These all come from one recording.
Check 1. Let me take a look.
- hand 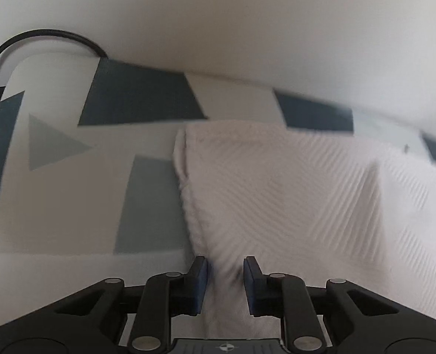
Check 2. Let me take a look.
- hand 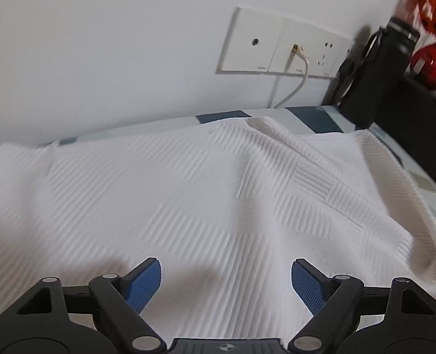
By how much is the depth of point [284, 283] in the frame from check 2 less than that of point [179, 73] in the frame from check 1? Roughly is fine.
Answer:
5 centimeters.
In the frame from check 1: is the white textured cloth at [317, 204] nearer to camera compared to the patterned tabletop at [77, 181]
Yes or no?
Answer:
No.
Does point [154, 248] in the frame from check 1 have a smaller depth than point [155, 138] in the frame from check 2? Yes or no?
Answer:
Yes.
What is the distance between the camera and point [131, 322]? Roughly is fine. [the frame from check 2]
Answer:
Approx. 7 centimeters.
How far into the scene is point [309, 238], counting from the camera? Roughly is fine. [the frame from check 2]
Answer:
Approx. 25 centimeters.
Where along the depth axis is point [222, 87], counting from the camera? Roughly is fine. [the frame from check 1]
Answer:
Approx. 25 centimeters.
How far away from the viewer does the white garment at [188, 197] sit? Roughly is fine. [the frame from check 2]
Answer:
Approx. 25 centimeters.
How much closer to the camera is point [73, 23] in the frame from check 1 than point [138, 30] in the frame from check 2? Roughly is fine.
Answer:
4 centimeters.
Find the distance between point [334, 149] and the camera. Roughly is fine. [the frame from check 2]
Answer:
Approx. 40 centimeters.
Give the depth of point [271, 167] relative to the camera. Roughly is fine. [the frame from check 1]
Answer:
Approx. 21 centimeters.
